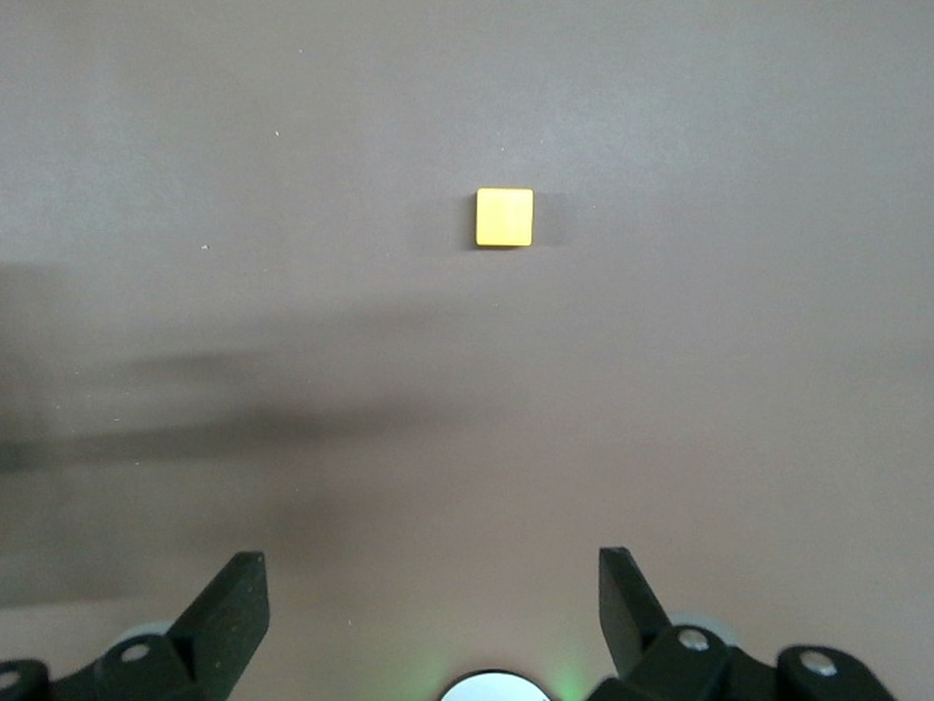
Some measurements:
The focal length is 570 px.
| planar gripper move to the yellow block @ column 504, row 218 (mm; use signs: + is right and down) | 45, -140 |
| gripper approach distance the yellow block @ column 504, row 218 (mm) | 369 |
